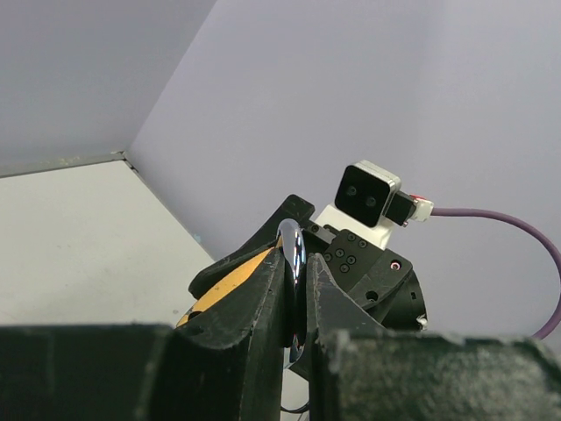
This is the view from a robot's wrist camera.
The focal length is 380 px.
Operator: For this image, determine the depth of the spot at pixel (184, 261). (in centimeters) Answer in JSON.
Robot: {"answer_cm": 84.9}
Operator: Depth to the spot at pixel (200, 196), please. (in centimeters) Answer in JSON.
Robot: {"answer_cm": 94.5}
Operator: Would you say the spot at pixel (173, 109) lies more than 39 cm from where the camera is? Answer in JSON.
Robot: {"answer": true}
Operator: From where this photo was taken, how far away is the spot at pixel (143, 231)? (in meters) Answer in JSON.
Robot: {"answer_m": 0.839}
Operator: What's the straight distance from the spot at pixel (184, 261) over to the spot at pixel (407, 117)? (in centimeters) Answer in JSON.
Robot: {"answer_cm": 55.5}
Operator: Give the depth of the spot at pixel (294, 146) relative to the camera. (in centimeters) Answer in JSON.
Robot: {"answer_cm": 81.6}
